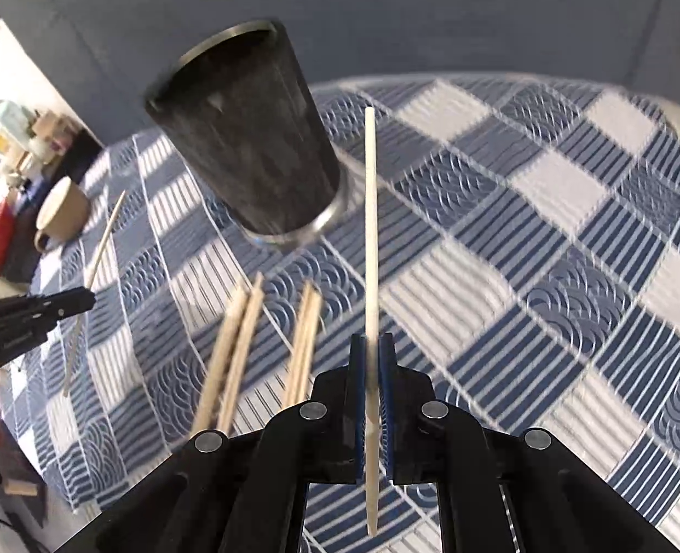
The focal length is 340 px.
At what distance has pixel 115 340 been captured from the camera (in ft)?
1.02

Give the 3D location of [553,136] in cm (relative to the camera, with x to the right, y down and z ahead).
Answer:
(21.0, -13.8, 26.3)

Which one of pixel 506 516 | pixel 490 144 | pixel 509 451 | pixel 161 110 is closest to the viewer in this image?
pixel 506 516

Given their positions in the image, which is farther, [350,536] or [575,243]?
[575,243]

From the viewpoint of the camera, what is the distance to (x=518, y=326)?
8.19 inches

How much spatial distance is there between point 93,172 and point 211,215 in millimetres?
435

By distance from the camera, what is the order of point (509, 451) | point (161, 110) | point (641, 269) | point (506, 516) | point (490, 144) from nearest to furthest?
point (506, 516) < point (509, 451) < point (161, 110) < point (641, 269) < point (490, 144)

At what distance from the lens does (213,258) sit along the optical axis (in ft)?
1.03

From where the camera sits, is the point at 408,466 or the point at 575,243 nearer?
the point at 408,466

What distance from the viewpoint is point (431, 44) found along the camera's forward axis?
0.991 feet

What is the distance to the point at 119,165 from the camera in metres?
0.48

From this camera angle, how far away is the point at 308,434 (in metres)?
0.08

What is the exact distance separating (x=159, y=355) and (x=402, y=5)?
0.43m

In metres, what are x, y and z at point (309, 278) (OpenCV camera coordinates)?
(-0.025, 0.002, 0.274)

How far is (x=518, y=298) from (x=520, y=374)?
56 mm

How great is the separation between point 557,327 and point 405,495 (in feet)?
0.51

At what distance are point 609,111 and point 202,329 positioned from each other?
1.578 ft

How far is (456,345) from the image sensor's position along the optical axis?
0.711ft

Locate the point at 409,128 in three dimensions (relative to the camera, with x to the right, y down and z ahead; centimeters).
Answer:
(6.9, -15.1, 31.6)

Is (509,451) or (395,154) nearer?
(509,451)

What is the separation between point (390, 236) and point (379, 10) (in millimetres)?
251

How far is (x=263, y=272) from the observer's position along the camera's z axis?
289 mm

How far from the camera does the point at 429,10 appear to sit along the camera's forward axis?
0.26 metres
